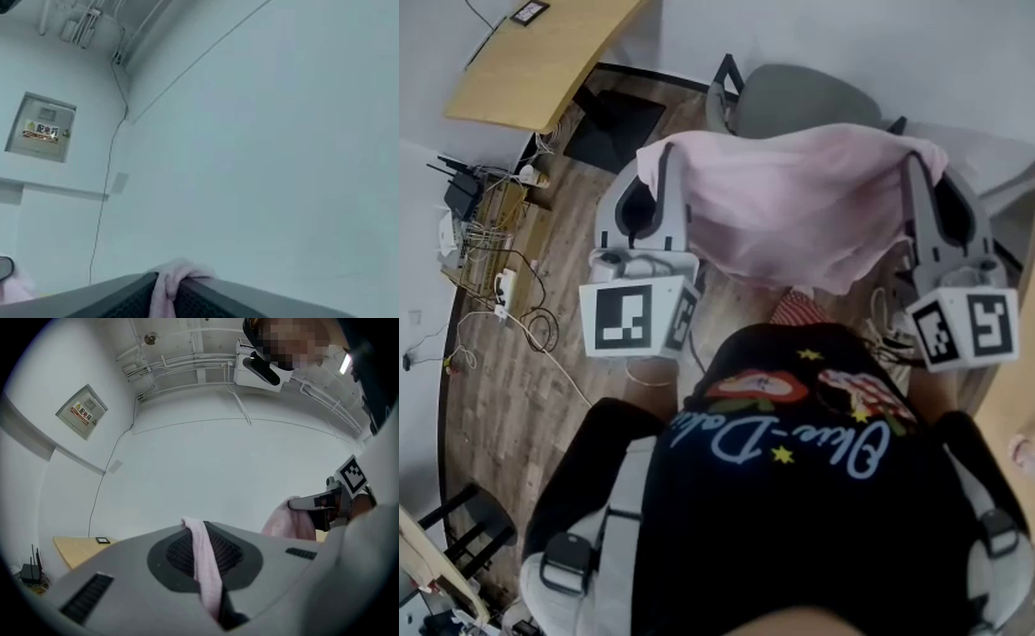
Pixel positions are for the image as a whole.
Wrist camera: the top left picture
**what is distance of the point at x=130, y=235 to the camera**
122.4cm

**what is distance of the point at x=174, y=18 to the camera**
150.3cm

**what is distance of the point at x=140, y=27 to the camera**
163.6cm

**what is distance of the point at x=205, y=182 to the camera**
85.9cm

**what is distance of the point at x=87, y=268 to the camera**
110.1cm

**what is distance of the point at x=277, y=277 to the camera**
53.3cm

